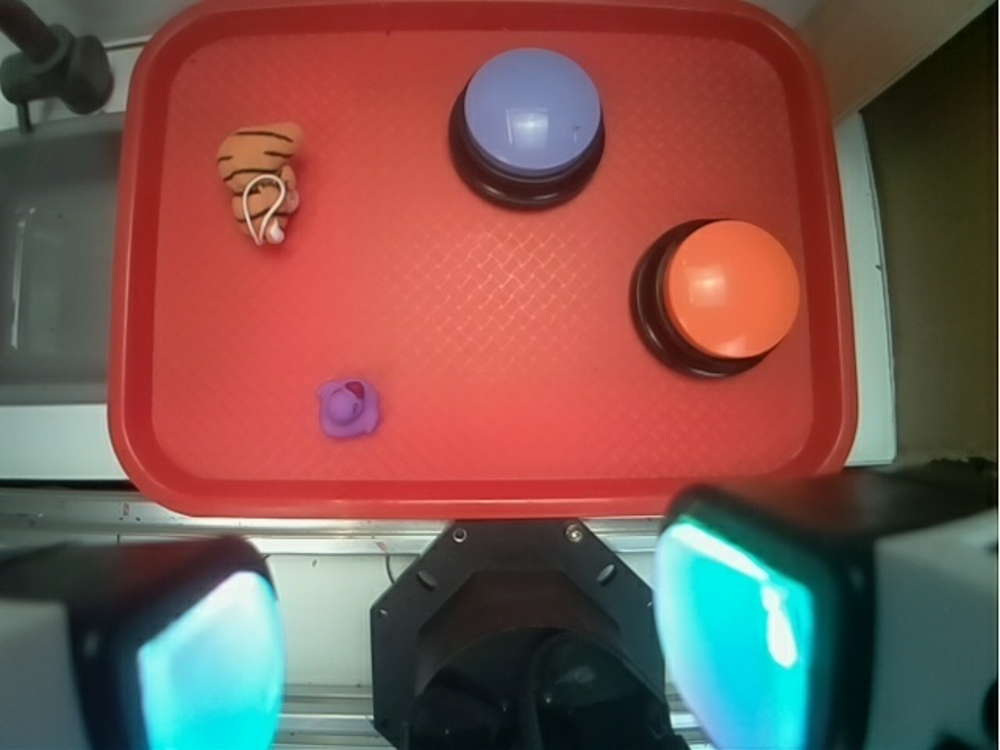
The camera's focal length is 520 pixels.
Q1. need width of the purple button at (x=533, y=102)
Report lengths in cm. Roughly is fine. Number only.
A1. 7

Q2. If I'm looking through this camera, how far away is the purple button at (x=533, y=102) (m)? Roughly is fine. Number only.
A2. 0.26

